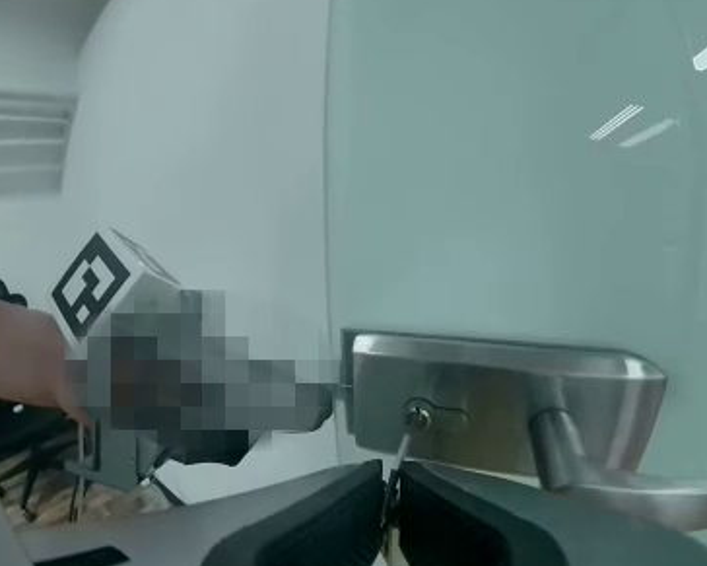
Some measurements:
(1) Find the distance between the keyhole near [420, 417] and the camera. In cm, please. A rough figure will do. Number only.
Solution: 14
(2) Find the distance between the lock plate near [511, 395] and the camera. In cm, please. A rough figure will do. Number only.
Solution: 13
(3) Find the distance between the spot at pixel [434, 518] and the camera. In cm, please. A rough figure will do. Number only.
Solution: 7
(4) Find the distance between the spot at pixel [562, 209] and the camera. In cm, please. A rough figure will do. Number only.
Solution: 12
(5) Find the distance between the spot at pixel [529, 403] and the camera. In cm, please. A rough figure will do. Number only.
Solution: 12
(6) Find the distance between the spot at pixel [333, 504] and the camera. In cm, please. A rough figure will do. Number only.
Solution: 7
